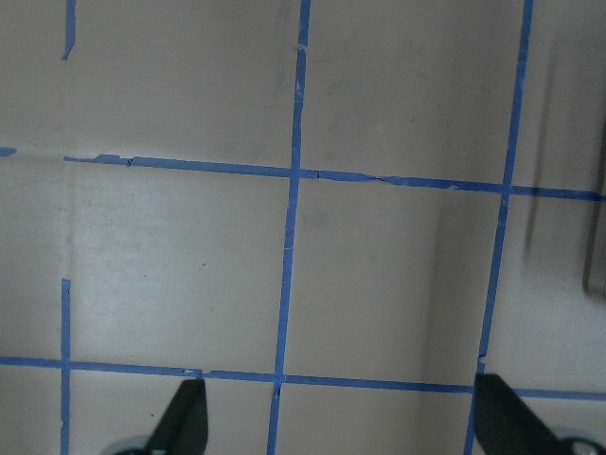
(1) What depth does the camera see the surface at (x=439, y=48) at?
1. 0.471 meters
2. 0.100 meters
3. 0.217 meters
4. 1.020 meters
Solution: 1
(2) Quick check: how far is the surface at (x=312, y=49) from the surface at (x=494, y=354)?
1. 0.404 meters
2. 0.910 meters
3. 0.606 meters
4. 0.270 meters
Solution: 1
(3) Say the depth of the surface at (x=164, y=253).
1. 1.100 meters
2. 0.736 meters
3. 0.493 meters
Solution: 3
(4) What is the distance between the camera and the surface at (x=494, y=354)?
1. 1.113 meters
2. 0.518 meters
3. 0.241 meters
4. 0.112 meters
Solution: 2
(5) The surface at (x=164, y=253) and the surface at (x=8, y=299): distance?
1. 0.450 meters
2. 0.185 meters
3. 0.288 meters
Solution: 2
